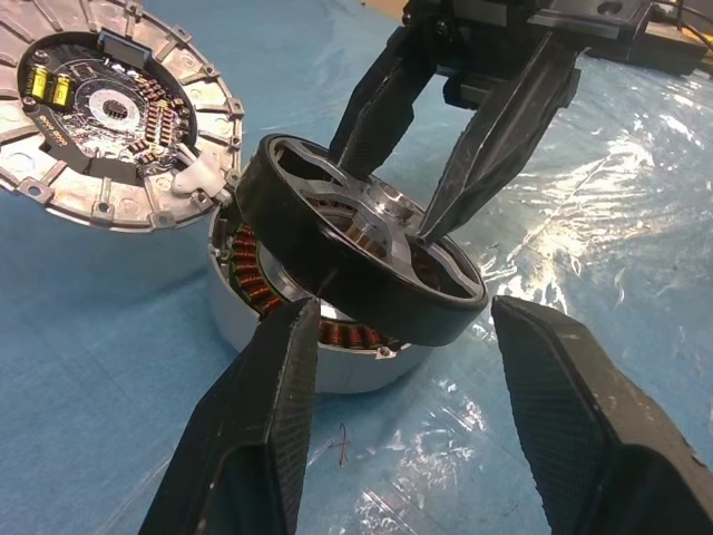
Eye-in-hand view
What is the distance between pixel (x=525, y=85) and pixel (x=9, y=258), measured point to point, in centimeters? 19.1 centimeters
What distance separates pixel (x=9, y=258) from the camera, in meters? 0.162 meters
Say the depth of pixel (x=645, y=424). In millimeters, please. 62 millimeters
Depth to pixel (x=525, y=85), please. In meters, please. 0.128 meters
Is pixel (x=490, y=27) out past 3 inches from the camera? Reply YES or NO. YES
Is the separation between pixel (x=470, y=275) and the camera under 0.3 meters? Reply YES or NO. YES
